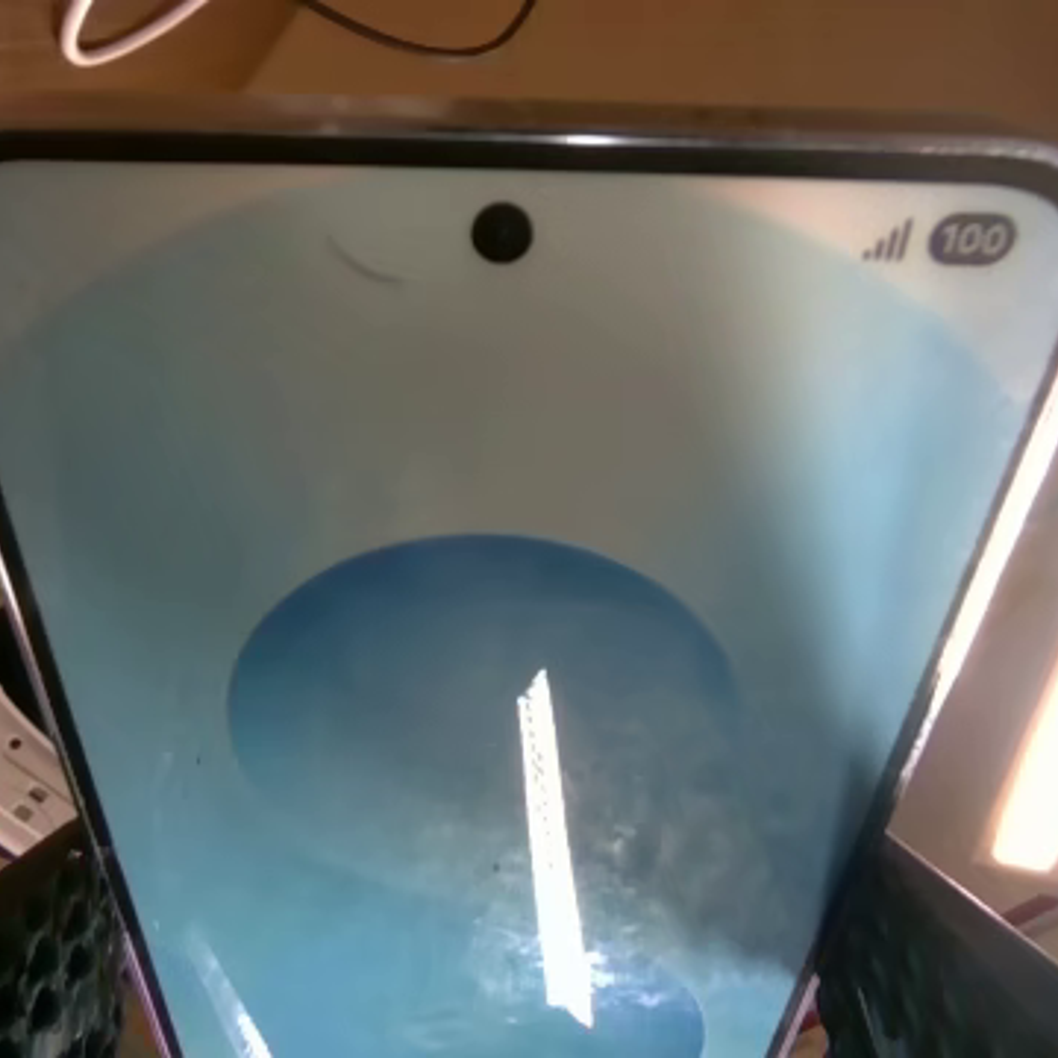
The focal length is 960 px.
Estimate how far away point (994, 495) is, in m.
0.063
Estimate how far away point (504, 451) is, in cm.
6.3
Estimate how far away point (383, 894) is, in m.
0.085
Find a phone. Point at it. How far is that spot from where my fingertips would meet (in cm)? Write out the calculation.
Where the fingertips would meet: pixel (465, 868), depth ≈ 9.5 cm
Phone: pixel (509, 430), depth ≈ 6.2 cm
Forward = object depth - fingertip depth = 6.2 - 9.5 = -3.3 cm
Right of the fingertips ≈ 0.3 cm
Down from the fingertips ≈ -4.0 cm
Straight-line distance = sqrt(forward^2 + right^2 + down^2) = sqrt((-3.3)^2 + 0.3^2 + (-4.0)^2) = 5.2 cm
